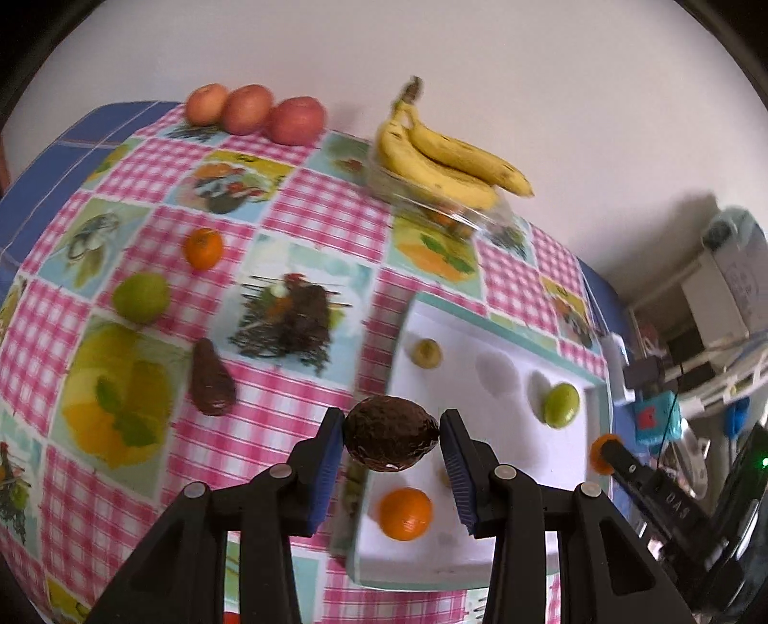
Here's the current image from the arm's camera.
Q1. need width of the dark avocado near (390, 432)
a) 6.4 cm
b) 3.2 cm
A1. b

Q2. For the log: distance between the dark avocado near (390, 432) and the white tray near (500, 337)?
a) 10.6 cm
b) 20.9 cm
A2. b

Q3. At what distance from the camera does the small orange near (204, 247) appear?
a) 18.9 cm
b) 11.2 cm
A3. a

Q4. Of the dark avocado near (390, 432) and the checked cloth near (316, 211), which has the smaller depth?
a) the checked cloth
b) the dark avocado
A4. b

